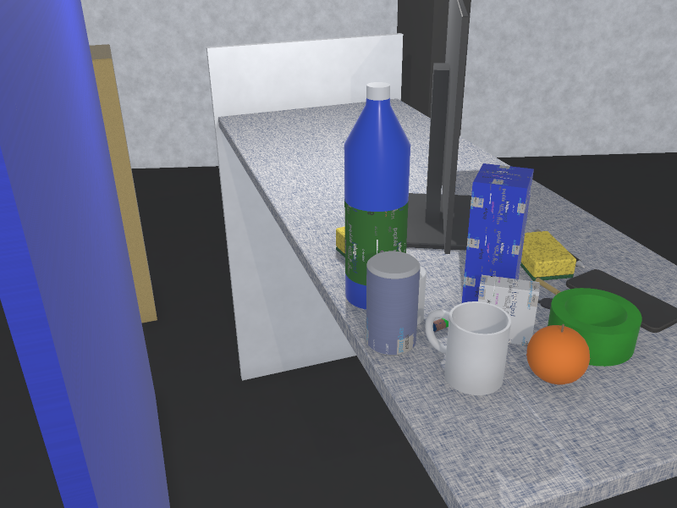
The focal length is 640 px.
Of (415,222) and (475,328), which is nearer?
(475,328)

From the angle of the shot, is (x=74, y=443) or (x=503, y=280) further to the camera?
(x=503, y=280)

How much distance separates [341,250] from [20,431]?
4.981 feet

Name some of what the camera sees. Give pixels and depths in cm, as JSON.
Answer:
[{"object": "bottle", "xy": [374, 189], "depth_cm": 83.1}, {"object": "sponge", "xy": [546, 257], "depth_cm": 98.2}, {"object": "mug", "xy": [470, 350], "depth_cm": 72.8}]

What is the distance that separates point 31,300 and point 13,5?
0.218 m

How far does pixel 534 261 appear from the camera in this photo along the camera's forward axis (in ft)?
3.200

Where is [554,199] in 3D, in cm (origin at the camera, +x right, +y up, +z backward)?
(42.6, 10.8, -126.3)

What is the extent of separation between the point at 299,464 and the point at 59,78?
147.5cm

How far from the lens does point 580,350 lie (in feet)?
2.422

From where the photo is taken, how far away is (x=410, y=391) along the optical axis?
0.762 metres

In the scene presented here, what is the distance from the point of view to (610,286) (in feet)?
3.126

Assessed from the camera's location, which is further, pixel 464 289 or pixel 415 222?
pixel 415 222

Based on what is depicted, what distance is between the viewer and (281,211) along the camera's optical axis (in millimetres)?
1229

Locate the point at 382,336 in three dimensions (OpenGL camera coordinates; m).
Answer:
(0.055, -0.104, -0.808)

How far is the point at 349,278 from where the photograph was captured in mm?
918

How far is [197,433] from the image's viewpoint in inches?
79.43

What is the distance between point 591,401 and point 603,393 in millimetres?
24

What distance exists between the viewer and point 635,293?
93.5 cm
